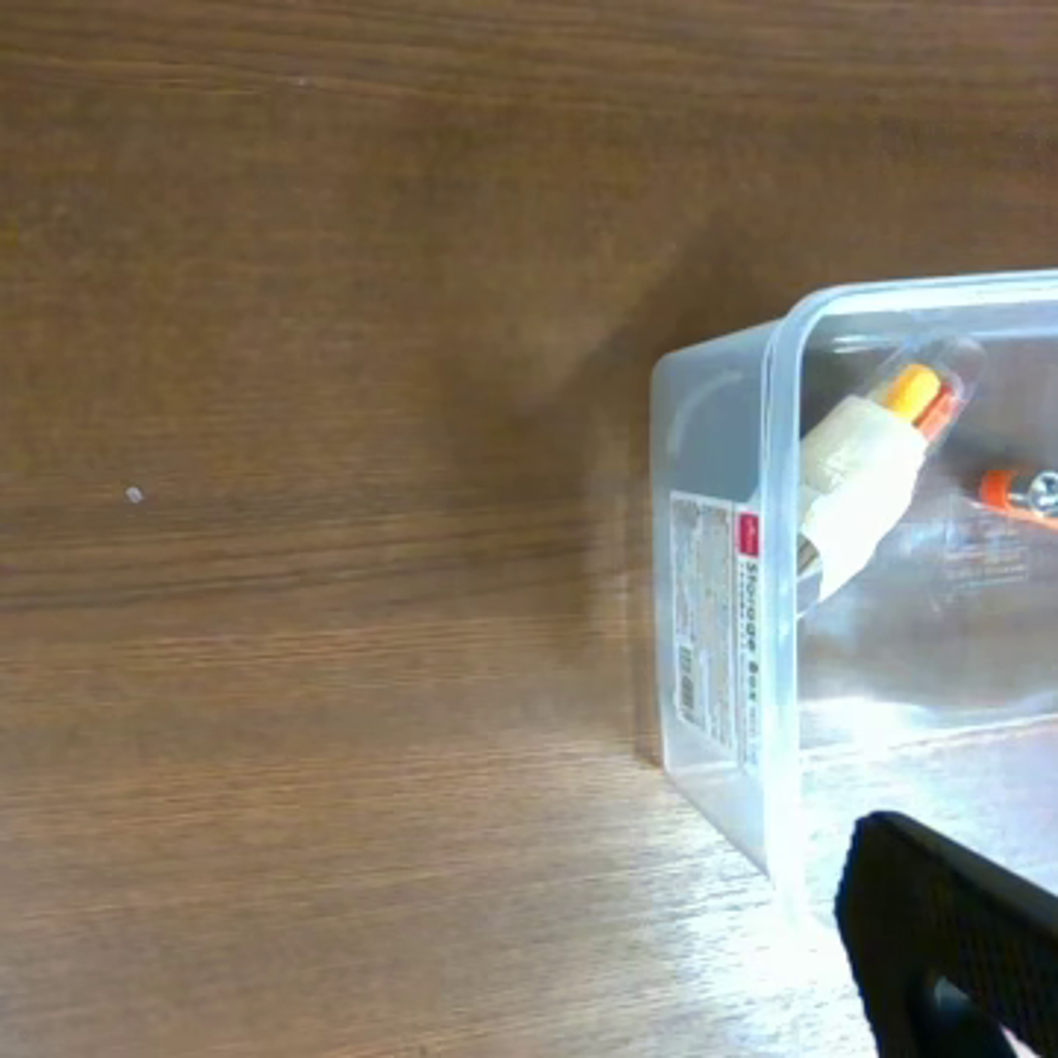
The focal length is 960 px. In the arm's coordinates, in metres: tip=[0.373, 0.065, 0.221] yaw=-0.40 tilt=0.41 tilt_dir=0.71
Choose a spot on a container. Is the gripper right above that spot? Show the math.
Container: pixel (1035, 692)
Going straight down, the gripper lands at: (265, 569)
Gap right in the image ≈ 0.318 m
Gap up in the image ≈ -0.059 m
Image right, in the arm's axes = (cos(yaw), sin(yaw)) = (cos(-0.40), sin(-0.40)) = (0.921, -0.389)
Image up, in the arm's axes = (-sin(yaw), cos(yaw)) = (0.389, 0.921)
Move = gap right × image right + gap up × image up = 0.318 × (0.921, -0.389) + (-0.059) × (0.389, 0.921) = (0.270, -0.178) m
Goal = tip + move = (0.373, 0.065) + (0.270, -0.178) = (0.643, -0.113) m
Distance to move = √(0.270² + (-0.178)²) = 0.323 m
Lined up (within 0.02 m)? 0.323 ≥ 0.02, so no
